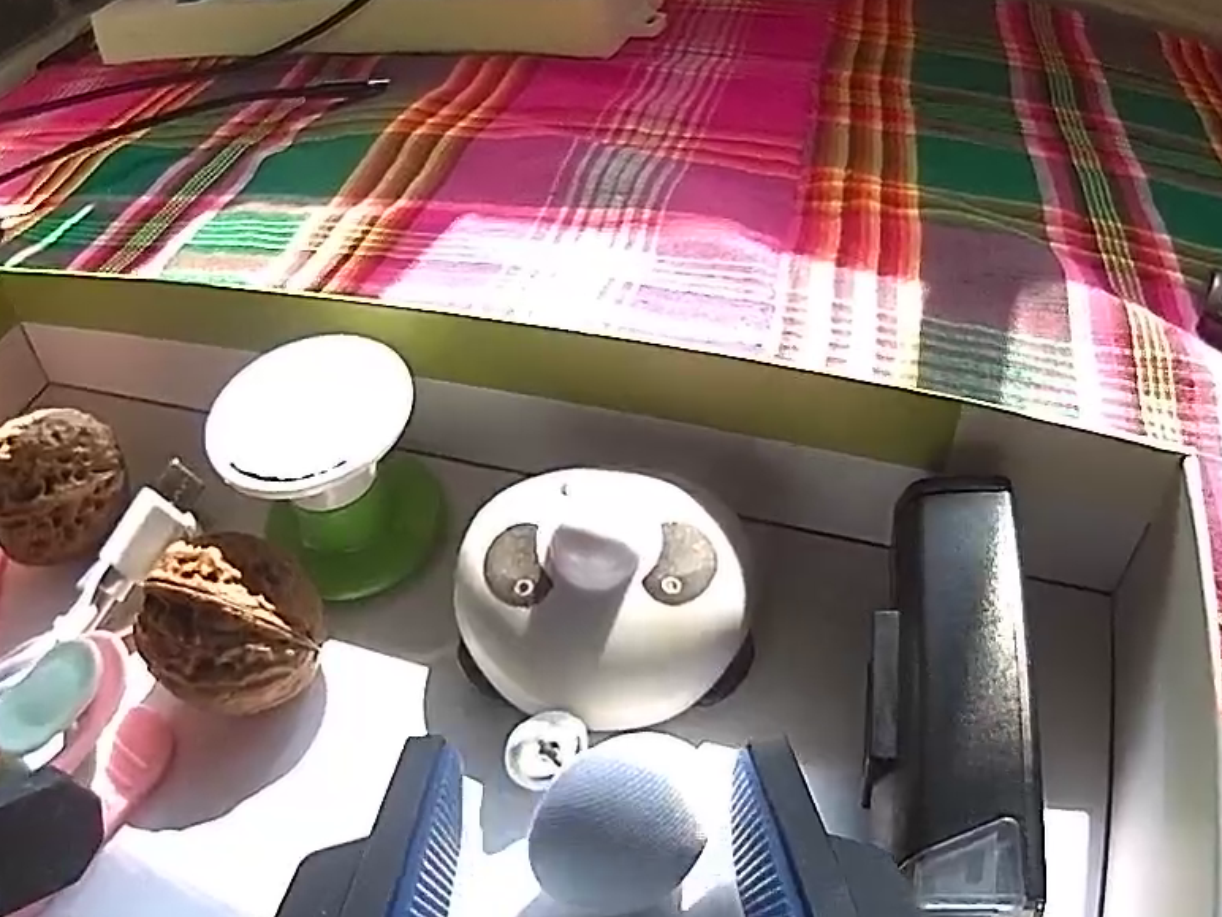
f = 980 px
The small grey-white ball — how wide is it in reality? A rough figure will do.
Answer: 2 cm
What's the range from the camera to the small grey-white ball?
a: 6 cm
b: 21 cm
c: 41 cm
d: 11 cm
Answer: d
